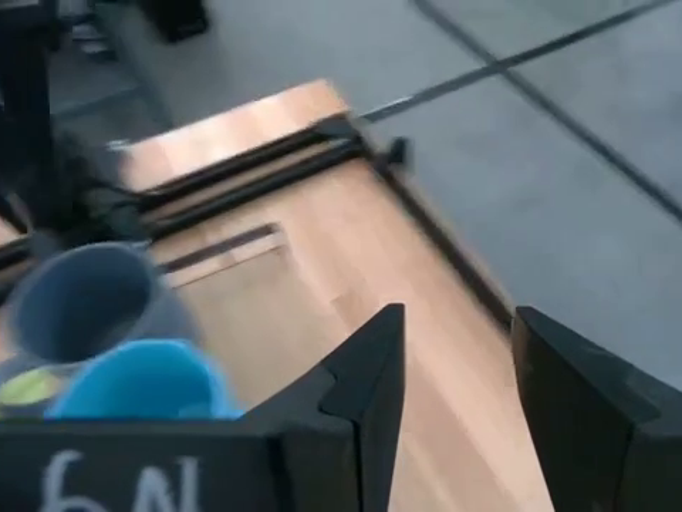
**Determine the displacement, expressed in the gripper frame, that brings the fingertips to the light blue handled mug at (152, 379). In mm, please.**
left 169 / down 113 / forward 139

